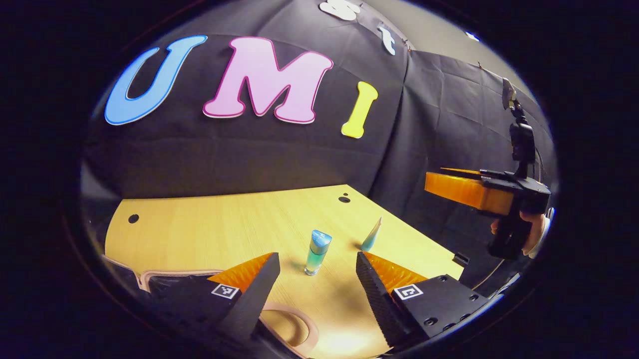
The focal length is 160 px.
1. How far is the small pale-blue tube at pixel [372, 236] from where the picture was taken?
37.6 centimeters
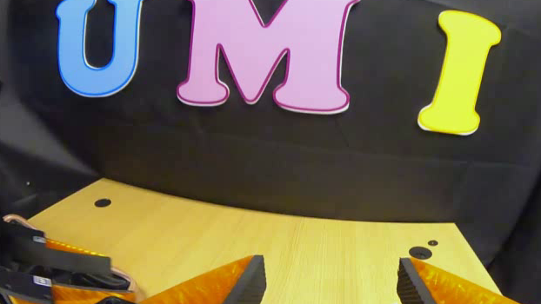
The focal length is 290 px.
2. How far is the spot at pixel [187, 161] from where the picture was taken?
68.0 centimeters
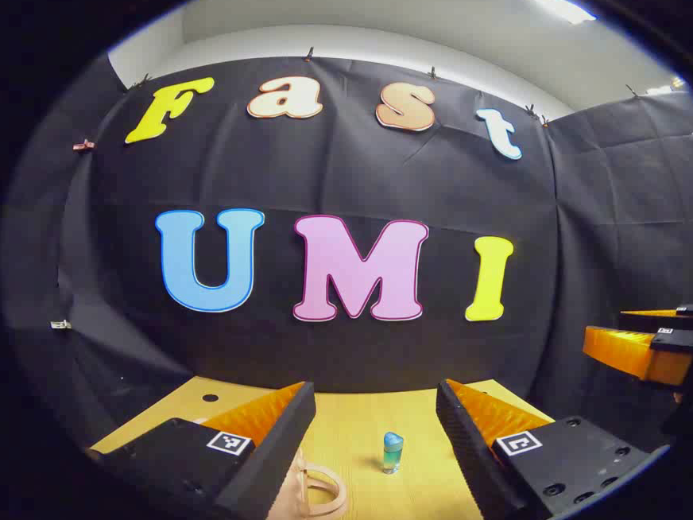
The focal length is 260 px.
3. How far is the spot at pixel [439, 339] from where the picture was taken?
69.5 centimeters
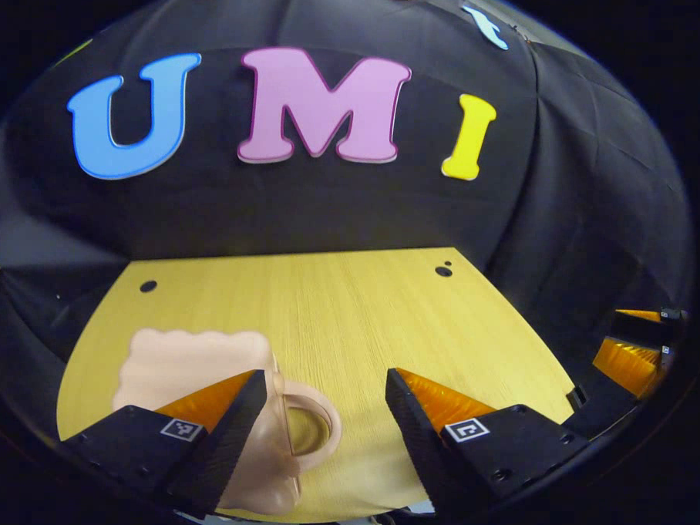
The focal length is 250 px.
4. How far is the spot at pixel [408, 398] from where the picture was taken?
10.6 centimeters
